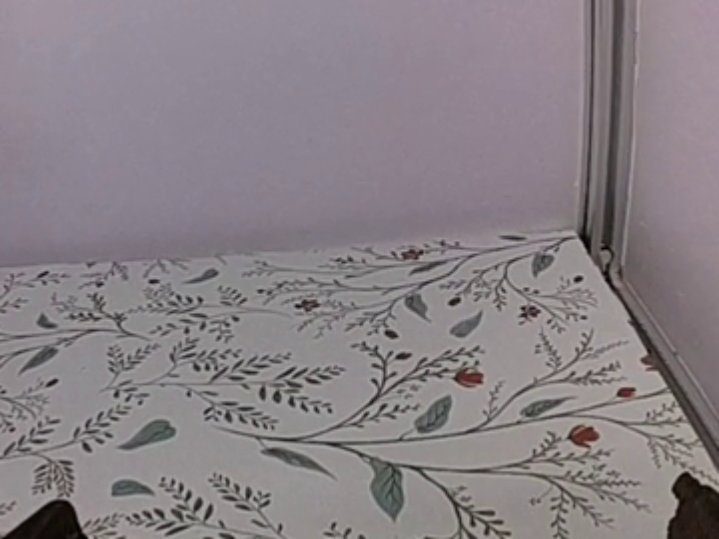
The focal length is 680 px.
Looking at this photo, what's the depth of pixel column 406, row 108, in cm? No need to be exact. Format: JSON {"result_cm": 48}
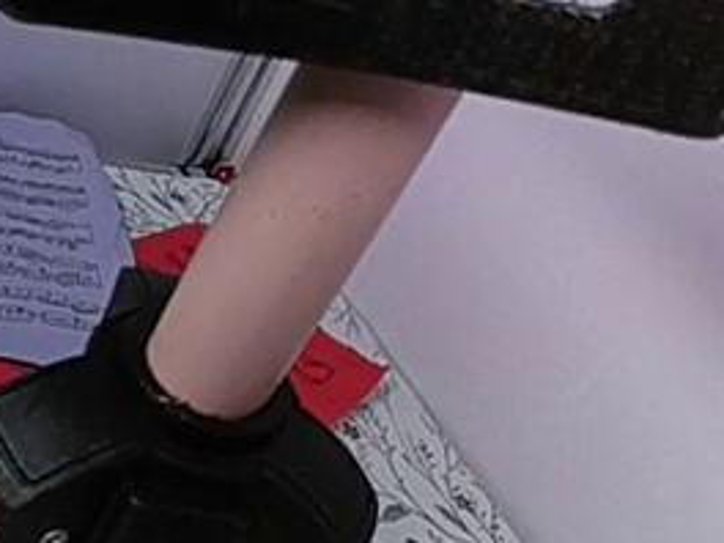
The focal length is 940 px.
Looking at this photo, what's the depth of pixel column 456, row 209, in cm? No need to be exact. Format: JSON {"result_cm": 69}
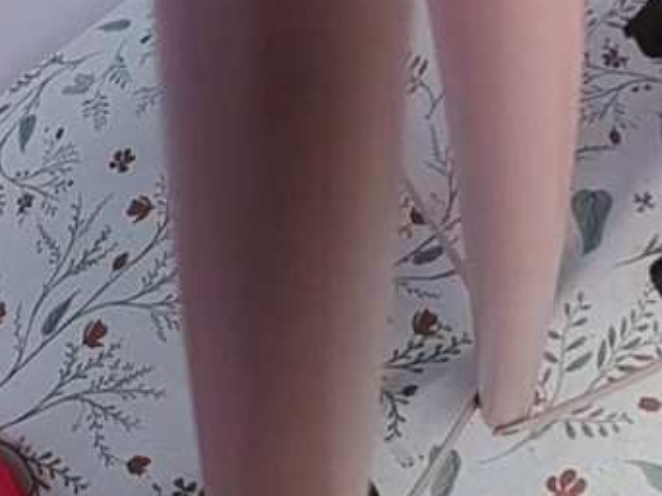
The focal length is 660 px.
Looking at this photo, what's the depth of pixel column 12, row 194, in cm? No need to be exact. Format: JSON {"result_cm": 38}
